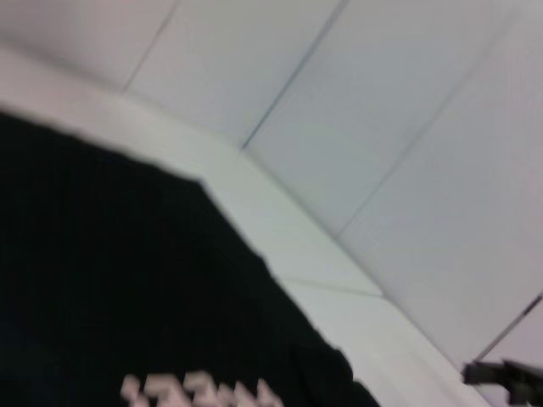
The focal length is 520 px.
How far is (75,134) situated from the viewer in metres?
0.720

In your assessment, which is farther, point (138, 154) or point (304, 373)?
point (138, 154)

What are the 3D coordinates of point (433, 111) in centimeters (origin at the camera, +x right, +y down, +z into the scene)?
(35.4, -20.1, 109.3)

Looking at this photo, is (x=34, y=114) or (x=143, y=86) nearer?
(x=34, y=114)

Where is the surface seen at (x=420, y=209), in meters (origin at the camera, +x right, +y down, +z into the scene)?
(0.321, 0.006, 1.075)

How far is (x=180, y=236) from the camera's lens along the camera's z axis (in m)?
0.652

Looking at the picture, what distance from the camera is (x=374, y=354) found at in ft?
2.518

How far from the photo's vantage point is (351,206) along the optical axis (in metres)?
1.169

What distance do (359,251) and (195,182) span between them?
44.3 centimetres

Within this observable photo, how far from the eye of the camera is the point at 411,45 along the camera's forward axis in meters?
1.148

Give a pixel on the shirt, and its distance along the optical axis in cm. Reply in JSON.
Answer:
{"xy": [109, 279], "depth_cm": 47.8}

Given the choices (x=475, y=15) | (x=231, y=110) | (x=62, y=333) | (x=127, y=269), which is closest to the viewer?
(x=62, y=333)

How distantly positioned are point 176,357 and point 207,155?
0.680 m

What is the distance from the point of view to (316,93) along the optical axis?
1.278m

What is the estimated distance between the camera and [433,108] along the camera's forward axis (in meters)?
1.095

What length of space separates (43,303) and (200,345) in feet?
0.497

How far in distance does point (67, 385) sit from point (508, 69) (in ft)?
3.237

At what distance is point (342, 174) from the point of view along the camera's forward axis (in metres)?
1.197
